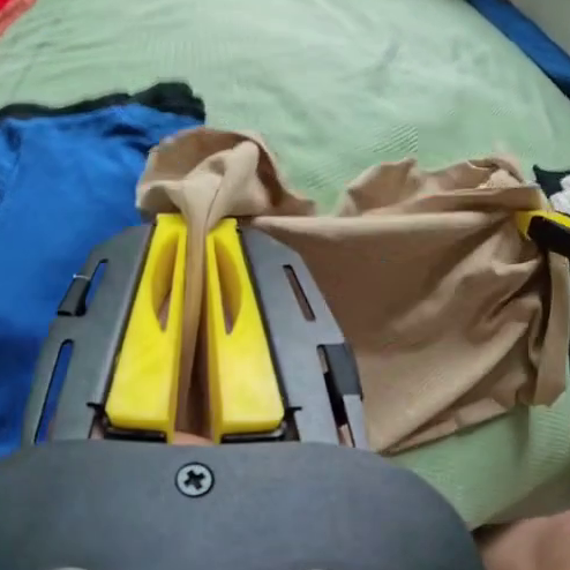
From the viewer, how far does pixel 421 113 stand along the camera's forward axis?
459 millimetres

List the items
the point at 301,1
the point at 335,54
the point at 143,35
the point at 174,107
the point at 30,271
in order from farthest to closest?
1. the point at 301,1
2. the point at 335,54
3. the point at 143,35
4. the point at 174,107
5. the point at 30,271

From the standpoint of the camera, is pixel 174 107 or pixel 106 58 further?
pixel 106 58

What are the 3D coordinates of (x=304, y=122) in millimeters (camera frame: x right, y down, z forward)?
(32, -203, 382)

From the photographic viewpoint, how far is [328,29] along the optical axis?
20.89 inches

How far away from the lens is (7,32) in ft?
1.116

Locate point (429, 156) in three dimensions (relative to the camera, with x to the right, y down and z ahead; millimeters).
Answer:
(212, -169, 419)

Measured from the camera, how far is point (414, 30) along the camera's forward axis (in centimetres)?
64.3

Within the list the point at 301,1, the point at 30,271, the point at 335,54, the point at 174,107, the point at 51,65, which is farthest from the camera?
the point at 301,1

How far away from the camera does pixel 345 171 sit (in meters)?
0.367

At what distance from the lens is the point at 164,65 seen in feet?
1.228

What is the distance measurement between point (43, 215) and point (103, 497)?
0.227m

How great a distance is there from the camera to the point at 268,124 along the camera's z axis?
0.367 metres

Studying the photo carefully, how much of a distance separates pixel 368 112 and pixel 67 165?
402mm

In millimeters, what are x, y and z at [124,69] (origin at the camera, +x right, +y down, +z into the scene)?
(-221, -312, 358)

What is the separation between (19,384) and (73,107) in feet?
0.852

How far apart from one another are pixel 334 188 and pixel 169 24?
0.434m

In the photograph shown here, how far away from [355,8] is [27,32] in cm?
77.1

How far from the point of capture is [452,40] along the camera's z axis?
0.680m

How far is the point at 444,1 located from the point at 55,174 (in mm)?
1452

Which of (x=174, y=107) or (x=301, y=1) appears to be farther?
(x=301, y=1)

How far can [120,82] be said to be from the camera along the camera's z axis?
13.61 inches

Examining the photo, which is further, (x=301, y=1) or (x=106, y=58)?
(x=301, y=1)
